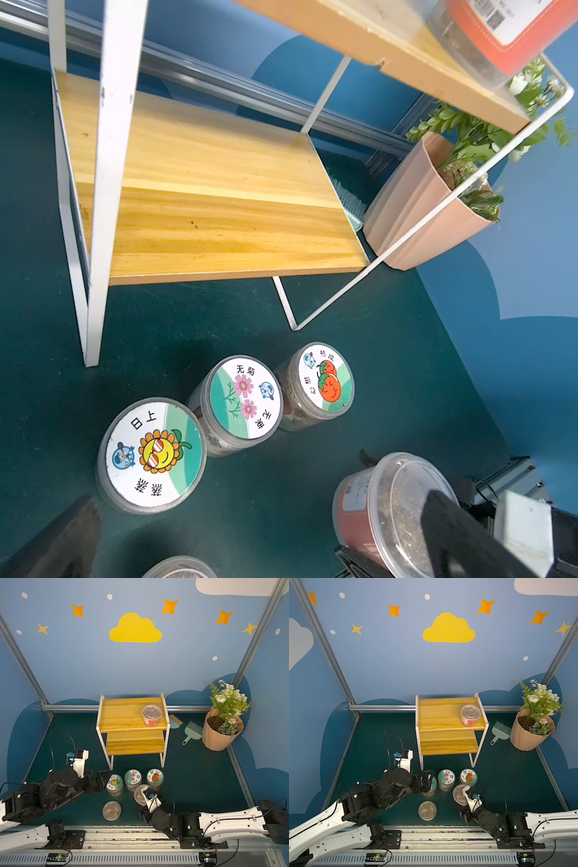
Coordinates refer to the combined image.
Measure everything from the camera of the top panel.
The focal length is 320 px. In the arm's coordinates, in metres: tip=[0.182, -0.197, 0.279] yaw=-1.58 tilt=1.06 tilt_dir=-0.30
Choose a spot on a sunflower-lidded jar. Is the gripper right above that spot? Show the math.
Sunflower-lidded jar: at (153, 456)
Going straight down, the gripper lands at: (146, 504)
Error right in the picture ≈ 0.000 m
Error up in the picture ≈ 0.031 m
Picture right, in the arm's axes = (cos(yaw), sin(yaw)) = (cos(-1.58), sin(-1.58)) = (-0.009, -1.000)
Picture up, in the arm's axes = (-sin(yaw), cos(yaw)) = (1.000, -0.009)
Move = error right · picture right + error up · picture up = 0.000 · (-0.009, -1.000) + 0.031 · (1.000, -0.009) = (0.031, 0.000) m
Target = tip + move = (0.182, -0.197) + (0.031, 0.000) = (0.213, -0.197) m
Length of the move = √(0.031² + 0.000²) = 0.031 m
Lined up (within 0.02 m)? 0.031 ≥ 0.02, so no
